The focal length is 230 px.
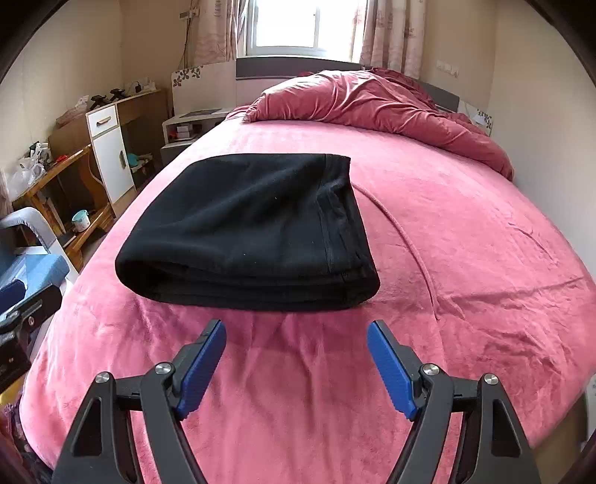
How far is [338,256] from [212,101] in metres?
1.853

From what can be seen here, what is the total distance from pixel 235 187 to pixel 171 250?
0.125m

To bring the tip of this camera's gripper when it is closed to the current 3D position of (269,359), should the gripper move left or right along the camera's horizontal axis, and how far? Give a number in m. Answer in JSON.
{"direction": "left", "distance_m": 0.027}

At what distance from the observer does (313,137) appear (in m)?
0.715

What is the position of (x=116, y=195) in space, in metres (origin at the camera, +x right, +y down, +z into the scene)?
(-1.156, -0.420, 1.108)

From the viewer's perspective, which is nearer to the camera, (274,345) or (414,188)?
(274,345)

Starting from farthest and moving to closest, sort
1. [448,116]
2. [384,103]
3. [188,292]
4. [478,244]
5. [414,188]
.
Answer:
[448,116]
[384,103]
[414,188]
[478,244]
[188,292]

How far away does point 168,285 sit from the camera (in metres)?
0.234

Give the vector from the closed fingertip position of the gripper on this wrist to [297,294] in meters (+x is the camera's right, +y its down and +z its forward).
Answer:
(0.001, -0.002, 0.101)

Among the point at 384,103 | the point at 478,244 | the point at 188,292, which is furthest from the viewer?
the point at 384,103

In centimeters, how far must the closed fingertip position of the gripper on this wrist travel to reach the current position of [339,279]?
8.7

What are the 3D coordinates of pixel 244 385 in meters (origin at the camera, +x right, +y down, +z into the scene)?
(-0.048, 0.118, 0.192)

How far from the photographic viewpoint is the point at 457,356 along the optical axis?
0.206 m

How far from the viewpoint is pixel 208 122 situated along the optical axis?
1428mm

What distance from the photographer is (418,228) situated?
0.356 metres

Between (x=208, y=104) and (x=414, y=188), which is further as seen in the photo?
(x=208, y=104)

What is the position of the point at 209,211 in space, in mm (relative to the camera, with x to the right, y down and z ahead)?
(-102, -57, 254)

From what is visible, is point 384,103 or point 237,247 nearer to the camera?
point 237,247

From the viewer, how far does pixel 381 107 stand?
0.872 metres

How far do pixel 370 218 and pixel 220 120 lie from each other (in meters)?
1.596

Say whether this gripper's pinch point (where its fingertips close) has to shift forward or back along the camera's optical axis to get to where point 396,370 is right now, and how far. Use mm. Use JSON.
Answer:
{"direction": "back", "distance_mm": 54}

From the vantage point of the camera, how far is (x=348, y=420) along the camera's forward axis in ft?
0.564

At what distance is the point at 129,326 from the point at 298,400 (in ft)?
0.701

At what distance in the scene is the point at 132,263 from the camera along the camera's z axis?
19.6cm

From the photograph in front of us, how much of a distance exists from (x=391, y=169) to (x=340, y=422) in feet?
1.932

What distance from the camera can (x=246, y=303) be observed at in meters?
0.242

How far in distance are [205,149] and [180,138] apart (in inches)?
44.61
